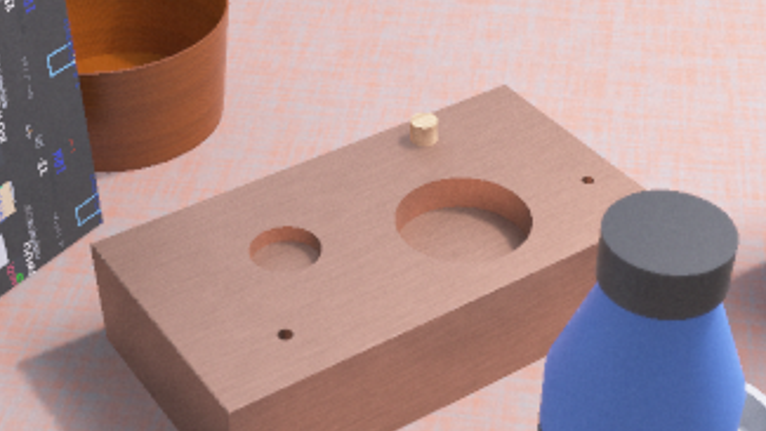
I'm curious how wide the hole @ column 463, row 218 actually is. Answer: 4.7 centimeters
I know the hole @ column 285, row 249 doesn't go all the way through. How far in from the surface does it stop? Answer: 0.6 centimeters
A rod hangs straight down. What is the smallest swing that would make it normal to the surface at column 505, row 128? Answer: 0°
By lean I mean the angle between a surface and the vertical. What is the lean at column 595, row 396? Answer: 21°
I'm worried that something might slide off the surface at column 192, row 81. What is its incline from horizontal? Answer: 83°
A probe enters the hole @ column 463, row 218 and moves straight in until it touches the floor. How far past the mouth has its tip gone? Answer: 1.3 centimeters
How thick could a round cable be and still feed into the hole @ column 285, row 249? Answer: 2.4 centimeters
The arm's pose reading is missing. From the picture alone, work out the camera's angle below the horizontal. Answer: 38°
